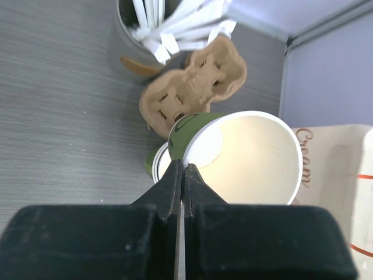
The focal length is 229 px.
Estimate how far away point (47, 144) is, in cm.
36.1
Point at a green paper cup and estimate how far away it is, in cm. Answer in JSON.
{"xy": [250, 154], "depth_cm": 18.9}
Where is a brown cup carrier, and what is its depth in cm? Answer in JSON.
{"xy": [192, 87], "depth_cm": 39.2}
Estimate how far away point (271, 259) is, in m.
0.030
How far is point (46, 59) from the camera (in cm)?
36.1
